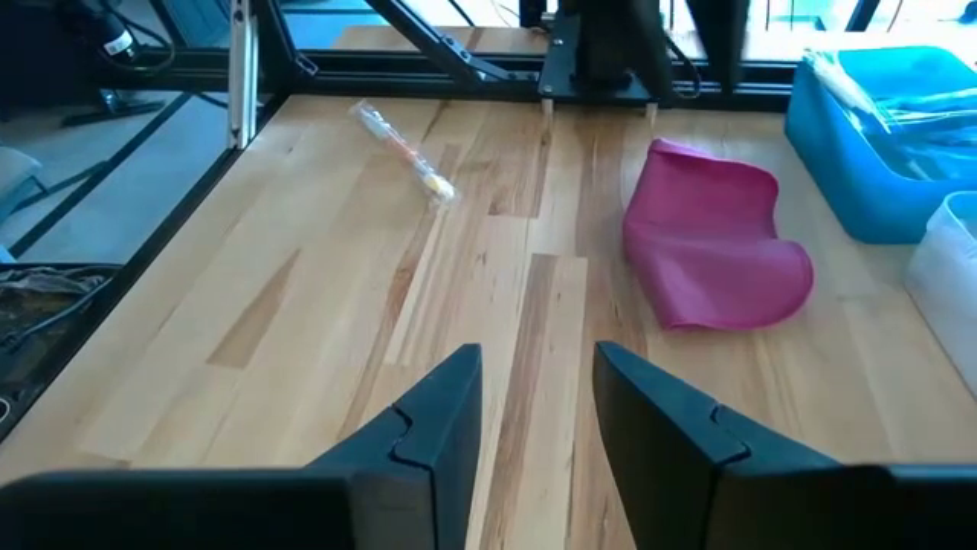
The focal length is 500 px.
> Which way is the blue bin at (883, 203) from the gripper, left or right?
I'm going with right.
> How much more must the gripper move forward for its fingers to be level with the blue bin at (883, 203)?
The blue bin at (883, 203) is 25.1 cm ahead.
